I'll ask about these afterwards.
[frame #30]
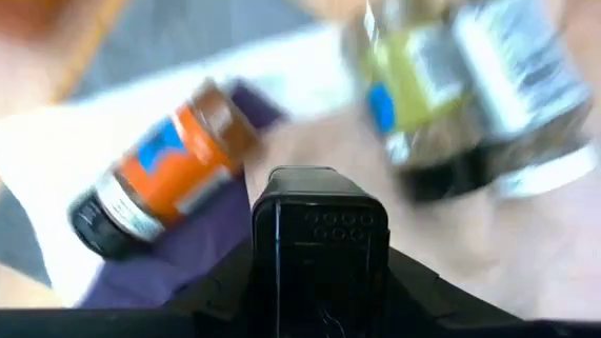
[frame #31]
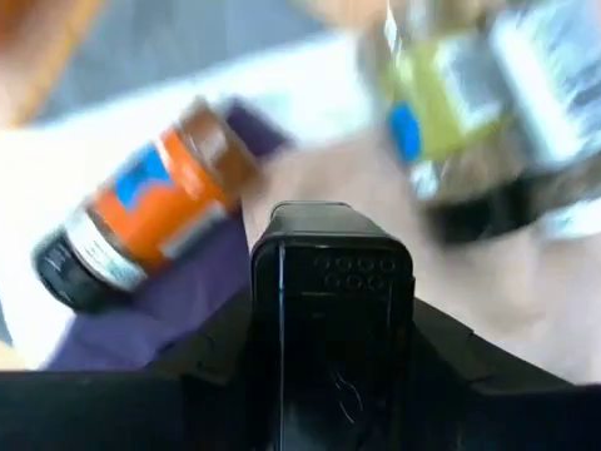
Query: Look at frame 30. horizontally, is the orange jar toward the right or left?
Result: Left
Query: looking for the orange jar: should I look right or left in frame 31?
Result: Left
